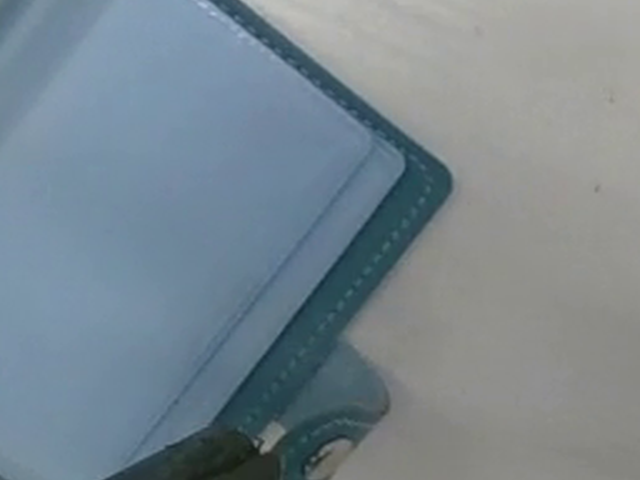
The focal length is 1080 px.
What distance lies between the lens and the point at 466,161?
22.3cm

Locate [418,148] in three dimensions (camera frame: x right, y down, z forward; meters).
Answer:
(0.021, -0.018, 0.223)

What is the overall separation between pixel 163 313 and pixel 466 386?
6.4 centimetres

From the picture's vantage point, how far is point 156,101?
0.22 metres

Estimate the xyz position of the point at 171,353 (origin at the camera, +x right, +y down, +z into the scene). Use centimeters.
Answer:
(-2.9, 2.3, 22.9)

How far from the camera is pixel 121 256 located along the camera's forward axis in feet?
0.74

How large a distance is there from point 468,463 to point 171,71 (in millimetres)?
101

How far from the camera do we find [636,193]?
8.85 inches

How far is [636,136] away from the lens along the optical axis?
8.77 inches

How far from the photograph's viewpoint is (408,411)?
23.2 cm

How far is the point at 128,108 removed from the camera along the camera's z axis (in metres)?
0.22

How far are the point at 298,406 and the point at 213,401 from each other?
0.02m

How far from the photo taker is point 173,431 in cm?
23.2

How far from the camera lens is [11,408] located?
23.1 centimetres

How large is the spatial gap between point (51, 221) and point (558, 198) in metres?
0.10

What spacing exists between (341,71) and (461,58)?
24 millimetres

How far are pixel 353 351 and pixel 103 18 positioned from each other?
8.0 centimetres

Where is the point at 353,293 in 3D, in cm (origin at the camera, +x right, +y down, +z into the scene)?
(0.8, 1.1, 22.8)
